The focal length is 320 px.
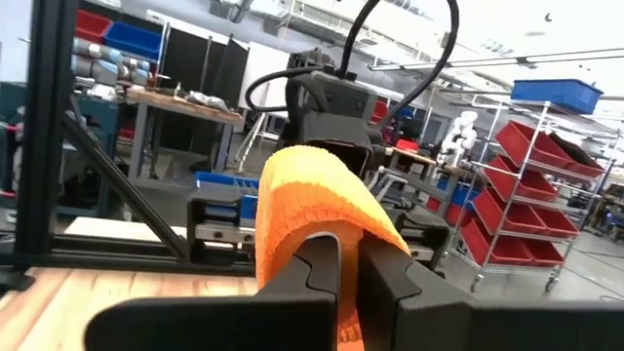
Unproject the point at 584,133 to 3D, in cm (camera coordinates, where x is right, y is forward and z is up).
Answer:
(292.8, 337.0, 47.2)

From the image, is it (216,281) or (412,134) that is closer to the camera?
(216,281)

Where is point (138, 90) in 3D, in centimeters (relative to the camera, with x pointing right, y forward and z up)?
(-117.6, 210.7, 58.3)

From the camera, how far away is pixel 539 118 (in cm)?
260.7

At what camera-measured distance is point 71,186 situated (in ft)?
6.83

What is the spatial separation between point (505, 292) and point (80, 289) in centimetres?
325.4

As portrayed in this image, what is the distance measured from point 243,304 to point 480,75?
5.63m

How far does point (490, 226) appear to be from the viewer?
2.77 meters

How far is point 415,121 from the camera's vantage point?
15.691 ft

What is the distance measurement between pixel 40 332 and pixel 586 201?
4411 millimetres

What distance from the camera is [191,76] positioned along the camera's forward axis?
343.5cm

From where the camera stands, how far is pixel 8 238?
0.46 m

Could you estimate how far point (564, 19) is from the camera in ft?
11.54

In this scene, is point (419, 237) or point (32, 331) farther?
point (32, 331)

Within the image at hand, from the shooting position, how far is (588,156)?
9.401ft

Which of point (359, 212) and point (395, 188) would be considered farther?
point (395, 188)

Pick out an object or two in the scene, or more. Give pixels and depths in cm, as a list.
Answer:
- roll (312, 195): 9.3 cm

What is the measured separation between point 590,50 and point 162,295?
447.3 cm
